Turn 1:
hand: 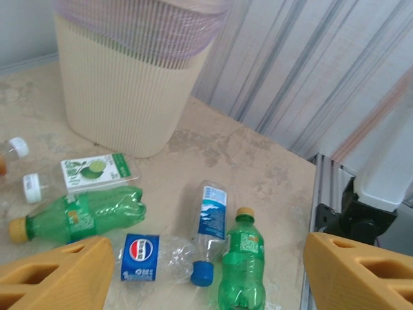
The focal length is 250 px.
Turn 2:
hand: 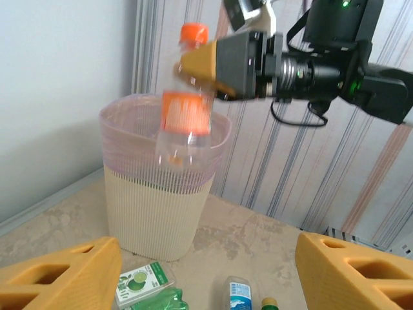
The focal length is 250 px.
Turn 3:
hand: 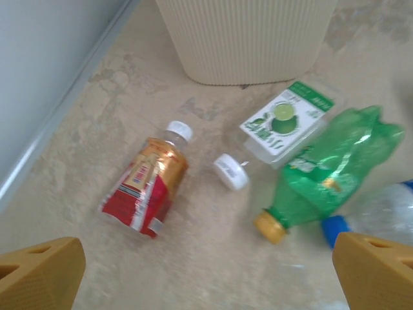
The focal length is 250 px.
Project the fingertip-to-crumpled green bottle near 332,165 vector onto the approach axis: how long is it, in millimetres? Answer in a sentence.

The axial distance from the jaws to the crumpled green bottle near 332,165 is 126 millimeters.

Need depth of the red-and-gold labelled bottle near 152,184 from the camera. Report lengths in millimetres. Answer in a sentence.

The camera is separated from the red-and-gold labelled bottle near 152,184 by 244 millimeters.

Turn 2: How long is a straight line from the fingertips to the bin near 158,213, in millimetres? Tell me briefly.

Distance from the fingertips to the bin near 158,213: 419 millimeters.

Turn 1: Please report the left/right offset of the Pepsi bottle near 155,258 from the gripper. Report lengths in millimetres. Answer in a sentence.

Seen from the wrist camera, the Pepsi bottle near 155,258 is offset from the fingertips by 60 millimeters left.

